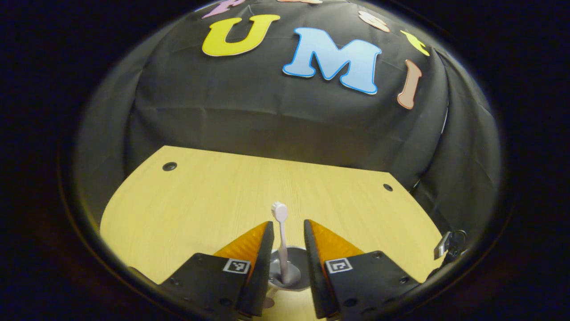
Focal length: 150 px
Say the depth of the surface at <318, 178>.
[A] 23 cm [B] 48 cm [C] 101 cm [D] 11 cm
B
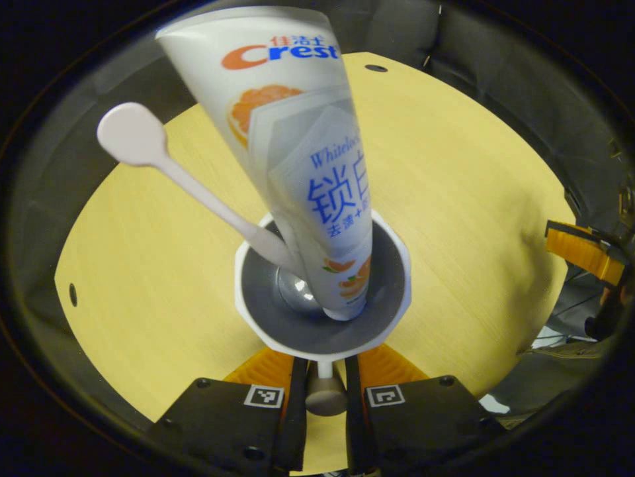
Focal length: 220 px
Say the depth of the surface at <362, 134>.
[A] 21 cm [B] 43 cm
A
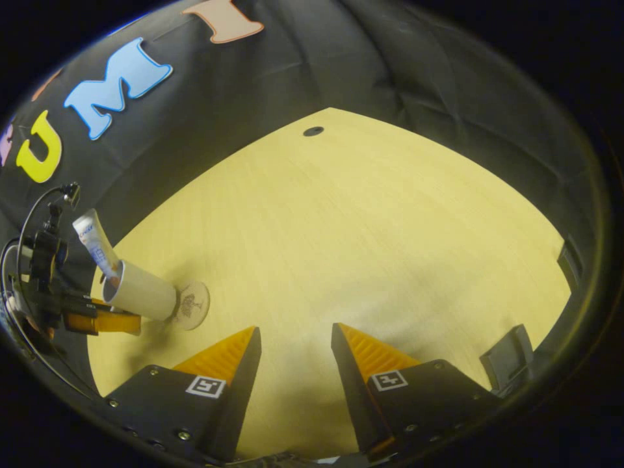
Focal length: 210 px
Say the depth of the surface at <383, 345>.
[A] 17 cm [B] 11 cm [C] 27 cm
B
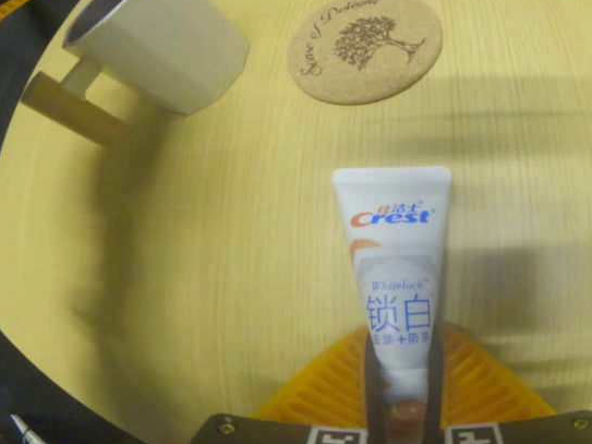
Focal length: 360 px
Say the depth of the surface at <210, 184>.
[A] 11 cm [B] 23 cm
B
